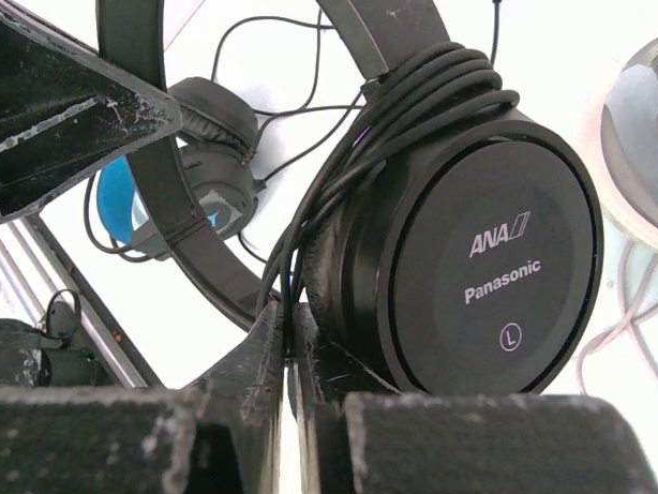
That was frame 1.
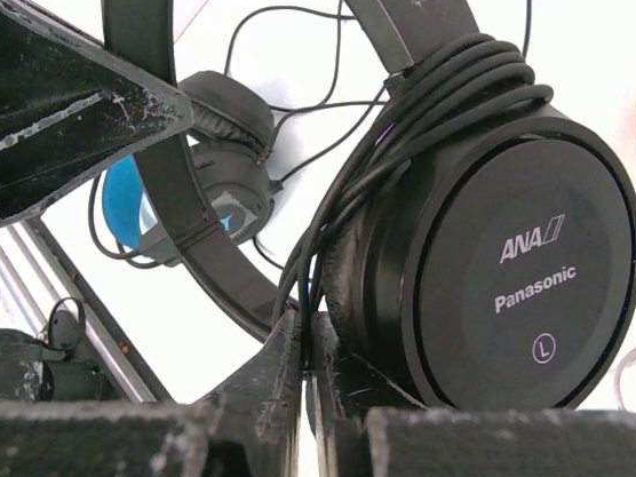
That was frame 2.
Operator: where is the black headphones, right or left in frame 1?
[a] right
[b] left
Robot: a
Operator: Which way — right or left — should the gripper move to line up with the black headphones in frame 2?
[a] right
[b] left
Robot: a
